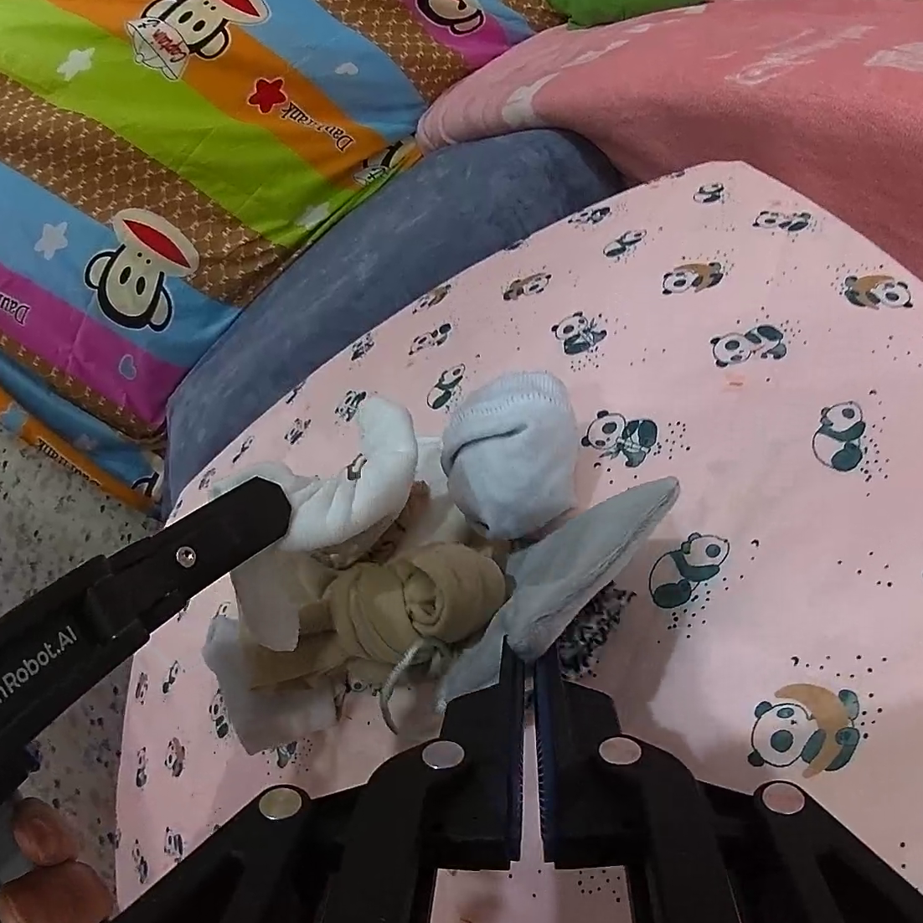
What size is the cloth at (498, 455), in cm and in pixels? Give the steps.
Physical size ≈ 5.1 cm
Opposite edges: (441, 455), (576, 455)
Size in pixels = 576 − 441 = 135 px
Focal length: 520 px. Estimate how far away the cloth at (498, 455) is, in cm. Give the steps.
Depth = focal length × physical size ÷ size in pixels = 520 × 5.1 ÷ 135 = 19.6 cm
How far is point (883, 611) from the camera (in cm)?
13.4
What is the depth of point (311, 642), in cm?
18.8
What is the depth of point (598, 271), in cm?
28.8
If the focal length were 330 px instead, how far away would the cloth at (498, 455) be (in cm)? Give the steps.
Depth = focal length × physical size ÷ size in pixels = 330 × 5.1 ÷ 135 = 12.5 cm
